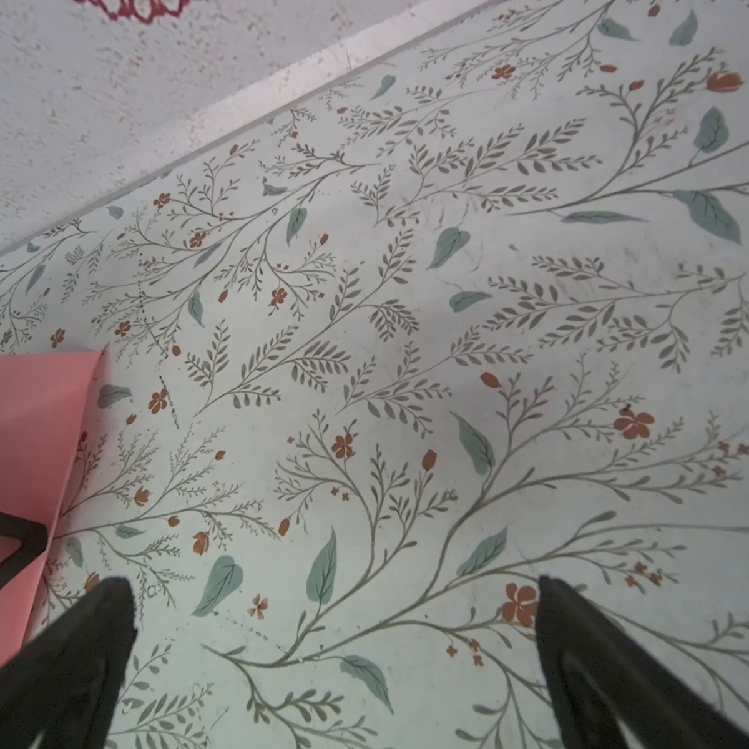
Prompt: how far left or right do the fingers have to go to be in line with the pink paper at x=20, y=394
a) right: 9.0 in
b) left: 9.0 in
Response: b

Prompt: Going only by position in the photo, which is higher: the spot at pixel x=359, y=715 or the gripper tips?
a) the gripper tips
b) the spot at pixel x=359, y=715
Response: a

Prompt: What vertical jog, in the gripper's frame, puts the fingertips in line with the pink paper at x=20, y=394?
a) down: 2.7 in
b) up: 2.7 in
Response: a

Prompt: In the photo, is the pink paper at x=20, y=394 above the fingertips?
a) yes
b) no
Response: a

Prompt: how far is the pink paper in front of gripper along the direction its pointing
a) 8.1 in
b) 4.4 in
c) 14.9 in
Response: a

